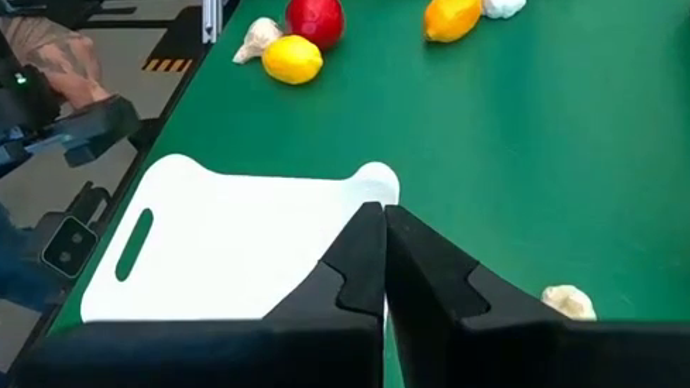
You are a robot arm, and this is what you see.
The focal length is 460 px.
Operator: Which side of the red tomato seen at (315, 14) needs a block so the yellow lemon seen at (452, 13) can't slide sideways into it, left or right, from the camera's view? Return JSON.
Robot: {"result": "right"}
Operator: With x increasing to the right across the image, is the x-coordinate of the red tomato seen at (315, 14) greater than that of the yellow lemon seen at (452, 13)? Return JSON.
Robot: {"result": "no"}
